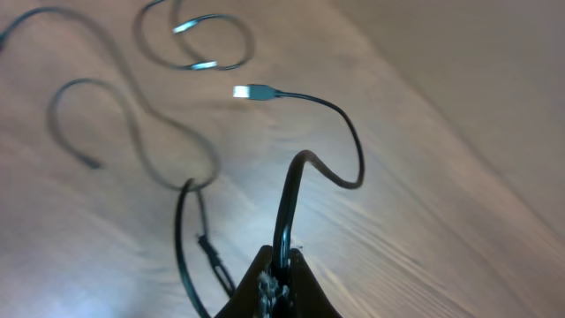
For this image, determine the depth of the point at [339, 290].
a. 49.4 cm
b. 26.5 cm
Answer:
a.
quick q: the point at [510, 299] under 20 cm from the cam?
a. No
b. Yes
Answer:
a.
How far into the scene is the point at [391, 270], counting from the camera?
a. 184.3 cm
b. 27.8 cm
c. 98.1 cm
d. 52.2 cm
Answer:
d.
